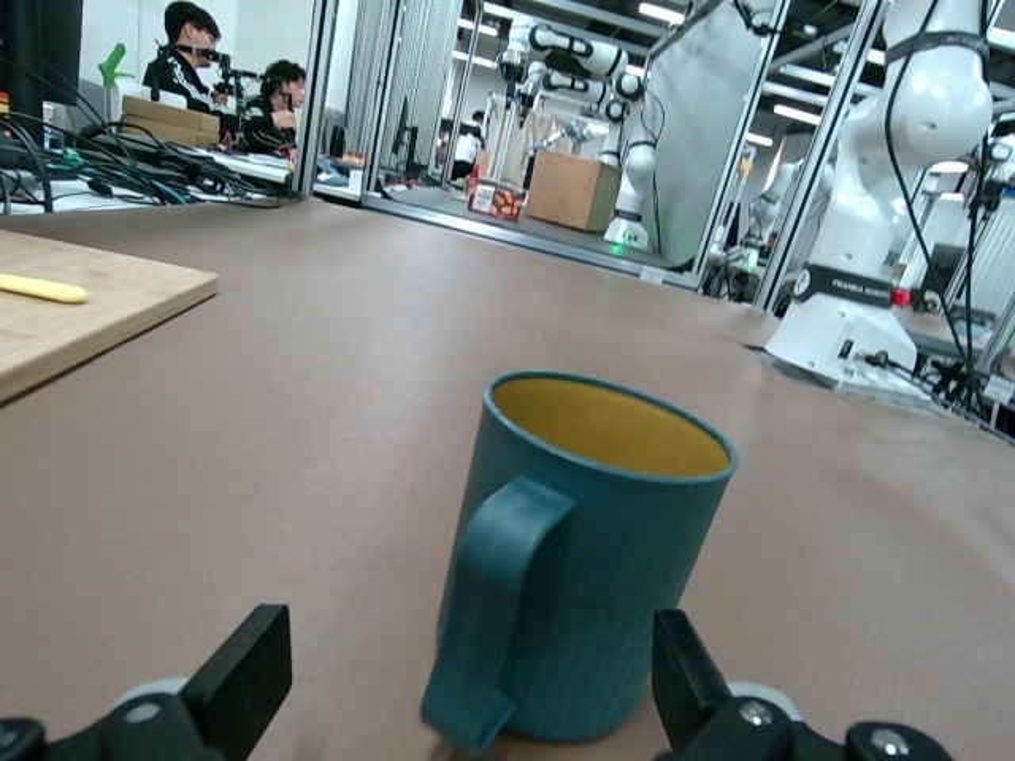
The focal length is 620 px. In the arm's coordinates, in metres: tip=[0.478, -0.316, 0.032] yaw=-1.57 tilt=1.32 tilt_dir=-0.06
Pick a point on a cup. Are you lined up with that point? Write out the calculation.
Cup: at (581, 555)
Spot straight below the gripper: (473, 619)
Offset right in the image ≈ 0.023 m
Offset up in the image ≈ 0.000 m
Image right, in the arm's axes = (cos(yaw), sin(yaw)) = (cos(-1.57), sin(-1.57)) = (0.001, -1.000)
Image up, in the arm's axes = (-sin(yaw), cos(yaw)) = (1.000, 0.001)
Move = offset right · image right + offset up · image up = 0.023 · (0.001, -1.000) + 0.000 · (1.000, 0.001) = (0.000, -0.023) m
Goal = tip + move = (0.478, -0.316) + (0.000, -0.023) = (0.478, -0.339) m
Distance to move = √(0.000² + (-0.023)²) = 0.023 m
Lined up (within 0.02 m)? 0.023 ≥ 0.02, so no
